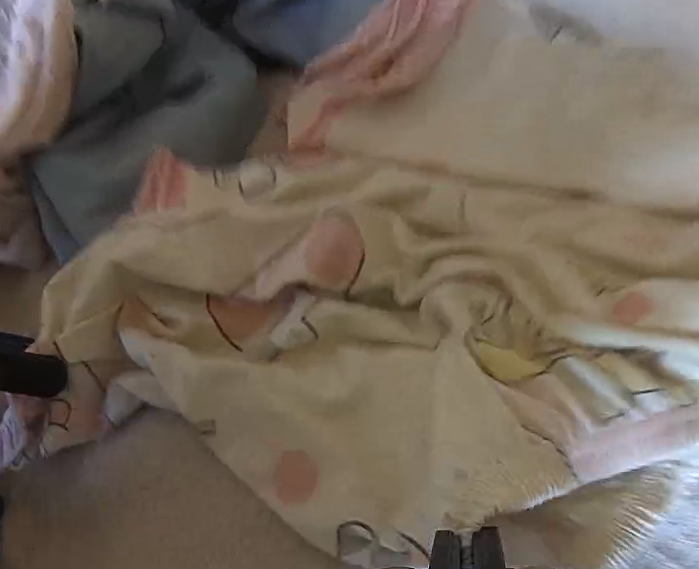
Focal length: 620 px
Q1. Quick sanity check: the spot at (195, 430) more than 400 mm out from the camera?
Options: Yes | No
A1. No

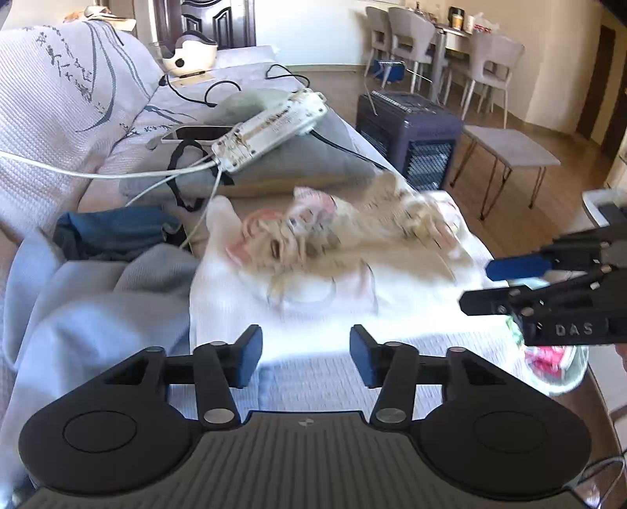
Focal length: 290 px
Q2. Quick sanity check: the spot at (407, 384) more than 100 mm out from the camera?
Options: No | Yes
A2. No

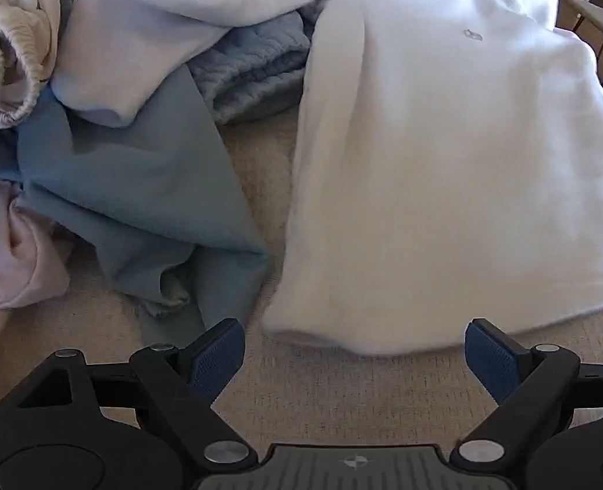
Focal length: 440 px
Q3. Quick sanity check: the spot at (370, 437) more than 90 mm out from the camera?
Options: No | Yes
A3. Yes

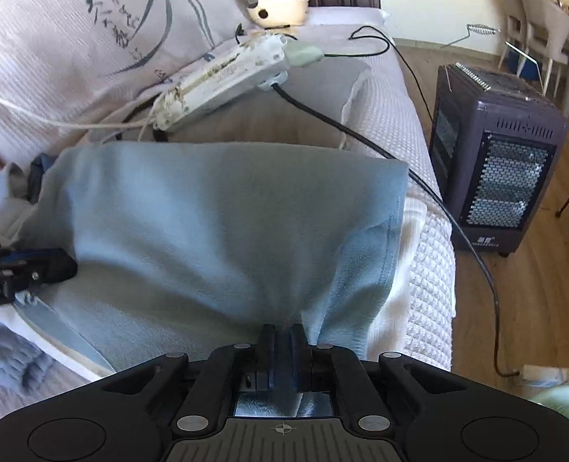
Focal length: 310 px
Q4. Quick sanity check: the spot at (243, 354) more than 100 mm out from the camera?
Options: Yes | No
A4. No

